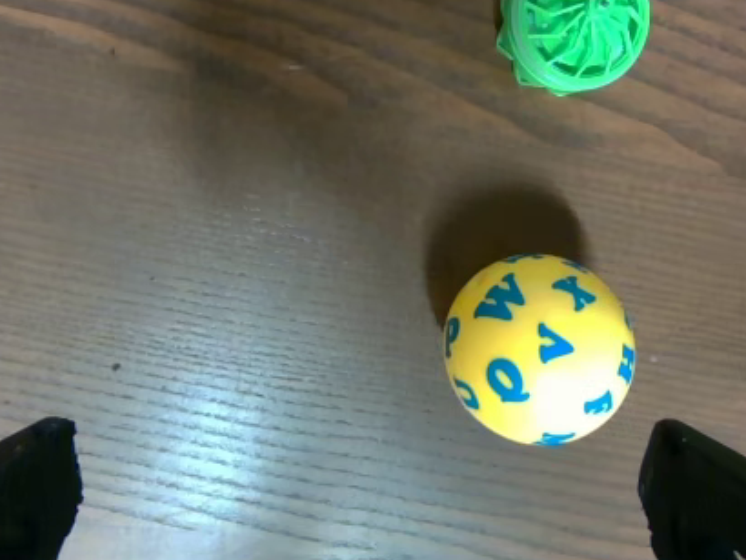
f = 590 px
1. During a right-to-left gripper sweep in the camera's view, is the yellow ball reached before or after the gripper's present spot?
Before.
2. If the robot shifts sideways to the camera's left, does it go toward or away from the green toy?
Away from.
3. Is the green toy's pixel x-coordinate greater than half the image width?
Yes.
